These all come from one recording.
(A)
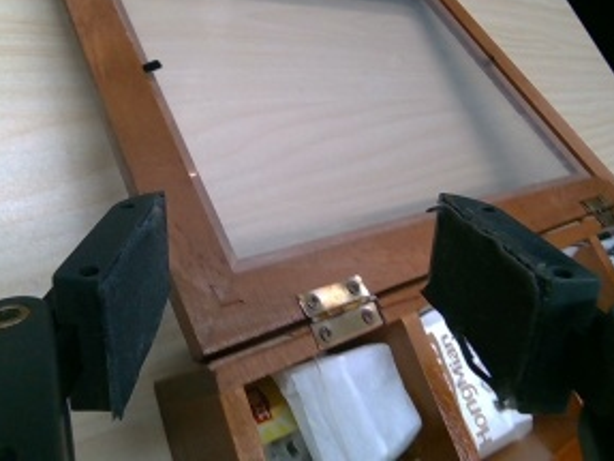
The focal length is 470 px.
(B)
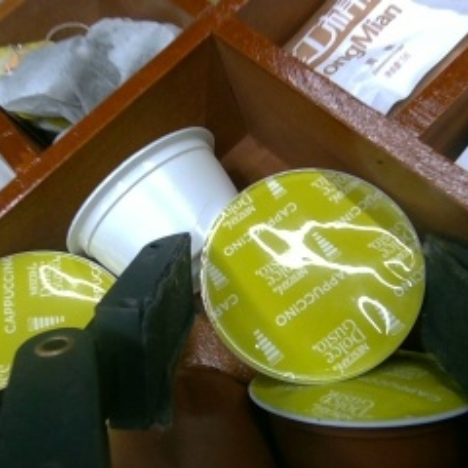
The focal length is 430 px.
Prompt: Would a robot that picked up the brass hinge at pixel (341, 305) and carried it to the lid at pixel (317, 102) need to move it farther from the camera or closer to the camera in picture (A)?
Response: farther

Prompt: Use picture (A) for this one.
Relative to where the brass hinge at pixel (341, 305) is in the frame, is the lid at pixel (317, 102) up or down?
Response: up

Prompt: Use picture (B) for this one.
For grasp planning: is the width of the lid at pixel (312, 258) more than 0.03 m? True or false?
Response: true

